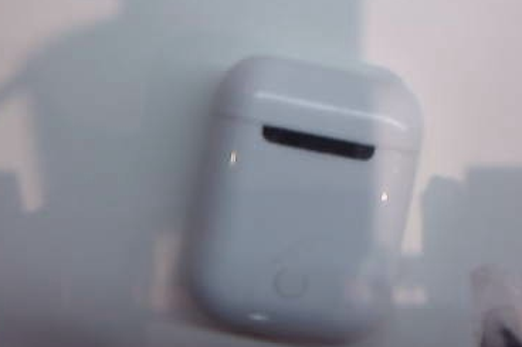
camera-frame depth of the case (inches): 4.8
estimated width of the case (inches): 1.7
